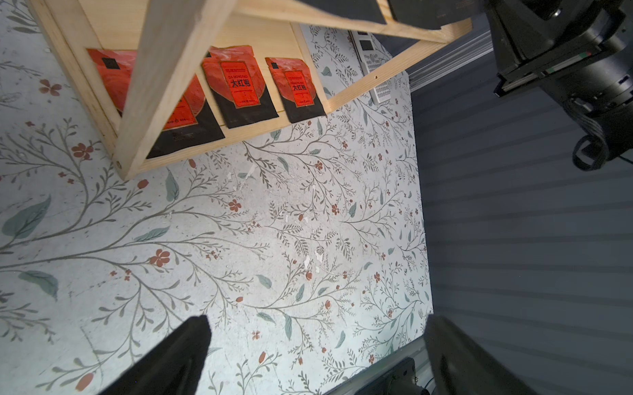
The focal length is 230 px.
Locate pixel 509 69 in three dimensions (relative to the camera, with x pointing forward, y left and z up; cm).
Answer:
(21.9, -18.4, 11.5)

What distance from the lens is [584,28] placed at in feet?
0.58

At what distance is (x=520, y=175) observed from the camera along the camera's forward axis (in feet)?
1.85

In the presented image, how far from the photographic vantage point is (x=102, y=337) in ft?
0.59

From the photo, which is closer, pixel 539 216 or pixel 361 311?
pixel 361 311

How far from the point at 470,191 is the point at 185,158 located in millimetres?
688

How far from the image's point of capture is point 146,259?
20.6cm

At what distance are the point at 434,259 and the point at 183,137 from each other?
0.69m

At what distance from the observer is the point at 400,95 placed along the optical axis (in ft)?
2.21

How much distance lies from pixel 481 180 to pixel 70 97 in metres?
0.78

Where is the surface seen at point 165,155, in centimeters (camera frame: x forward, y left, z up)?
(20.7, 13.8, 3.6)

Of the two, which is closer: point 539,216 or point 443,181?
point 539,216

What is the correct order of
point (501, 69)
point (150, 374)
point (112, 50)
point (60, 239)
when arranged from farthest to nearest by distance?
1. point (501, 69)
2. point (112, 50)
3. point (60, 239)
4. point (150, 374)

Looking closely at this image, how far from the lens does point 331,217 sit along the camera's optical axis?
0.39m

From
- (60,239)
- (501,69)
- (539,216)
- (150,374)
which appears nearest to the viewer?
(150,374)

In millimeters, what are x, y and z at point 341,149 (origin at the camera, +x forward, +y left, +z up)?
(435, -46, 85)

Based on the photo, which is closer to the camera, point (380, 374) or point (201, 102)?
point (201, 102)

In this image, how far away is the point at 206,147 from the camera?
9.27 inches

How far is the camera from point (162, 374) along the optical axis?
0.225 ft

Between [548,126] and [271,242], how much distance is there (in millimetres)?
680

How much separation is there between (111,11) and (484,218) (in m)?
0.77

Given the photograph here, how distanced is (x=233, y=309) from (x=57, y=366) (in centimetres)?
13.1

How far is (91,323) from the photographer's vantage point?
0.18 m
